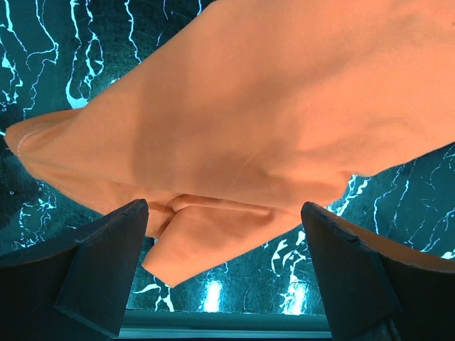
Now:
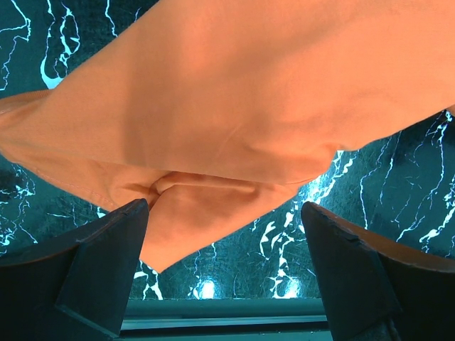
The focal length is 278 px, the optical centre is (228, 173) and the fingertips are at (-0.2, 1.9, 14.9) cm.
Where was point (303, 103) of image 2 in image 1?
[320, 131]
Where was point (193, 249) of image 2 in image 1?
[206, 266]
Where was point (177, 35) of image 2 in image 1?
[198, 63]
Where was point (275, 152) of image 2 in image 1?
[291, 177]
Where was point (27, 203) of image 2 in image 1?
[48, 216]
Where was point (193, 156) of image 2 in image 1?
[210, 181]
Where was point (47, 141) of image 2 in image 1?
[71, 162]
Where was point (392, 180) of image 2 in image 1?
[407, 201]
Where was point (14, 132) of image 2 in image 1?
[40, 152]
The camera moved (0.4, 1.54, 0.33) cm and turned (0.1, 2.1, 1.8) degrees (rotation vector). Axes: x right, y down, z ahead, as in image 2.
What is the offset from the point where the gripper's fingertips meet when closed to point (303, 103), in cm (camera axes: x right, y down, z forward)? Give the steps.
Match in image 1: (320, 131)
Lens distortion: small
Without the rotation = (320, 131) rotated by (-0.1, -2.1, -1.8) degrees = (307, 129)
Shift in y = 129 - 103 = 26 px
Pixels from centre = 129 - 173 = -44 px
Depth = (focal length * move down - pixels from centre * move ahead) / shift = (278 * 1.54 - (-44) * 0.33) / 26 = (428.12 - (-14.52)) / 26 = 442.64 / 26 = 17.0 cm
Right of the camera = (x - centre x) * depth / focal length = (303 - 228) * 17.0 / 278 = 4.6 cm
Down from the camera = (y - centre y) * depth / focal length = (103 - 173) * 17.0 / 278 = -4.3 cm
From the fingertips = (right, down, depth) - fingertips = (4.6, -4.3, 17.0) - (-0.2, 1.9, 14.9) = (4.8, -6.2, 2.1) cm
If I closed now, would that point be between the fingertips? no
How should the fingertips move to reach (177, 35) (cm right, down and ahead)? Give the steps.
Match in image 1: (198, 63)
Lens distortion: small
Without the rotation = (198, 63) rotated by (-0.1, -2.1, -1.8) degrees = (184, 64)
Shift in y = 64 - 35 = 29 px
Pixels from centre = 64 - 173 = -109 px
Depth = (focal length * move down - pixels from centre * move ahead) / shift = (278 * 1.54 - (-109) * 0.33) / 29 = (428.12 - (-35.97)) / 29 = 464.09 / 29 = 16.0 cm
Right of the camera = (x - centre x) * depth / focal length = (177 - 228) * 16.0 / 278 = -2.9 cm
Down from the camera = (y - centre y) * depth / focal length = (35 - 173) * 16.0 / 278 = -7.9 cm
From the fingertips = (right, down, depth) - fingertips = (-2.9, -7.9, 16.0) - (-0.2, 1.9, 14.9) = (-2.7, -9.8, 1.1) cm
If I closed now, would that point be between the fingertips? no
